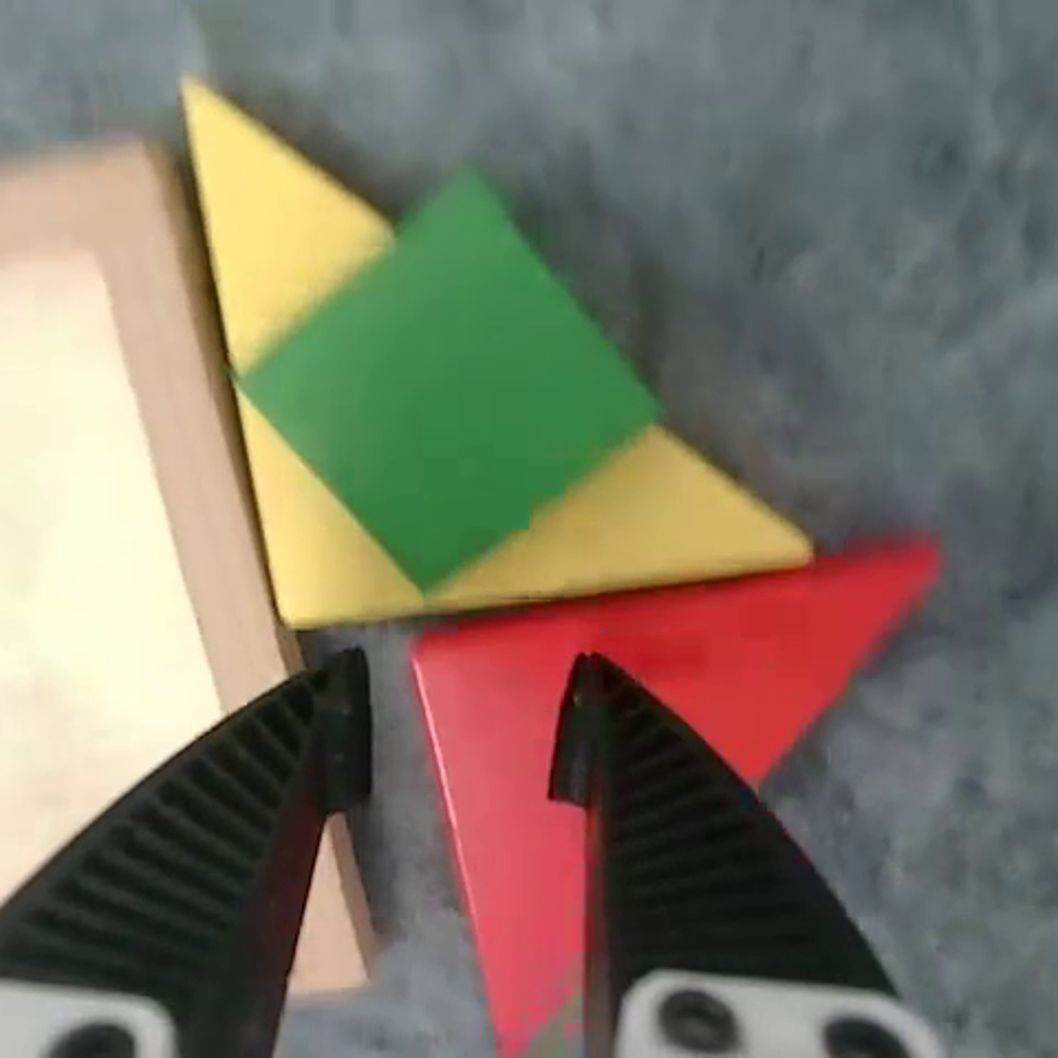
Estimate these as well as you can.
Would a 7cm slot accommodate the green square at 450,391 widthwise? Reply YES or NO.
YES.

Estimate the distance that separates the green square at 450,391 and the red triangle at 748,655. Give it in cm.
5.3

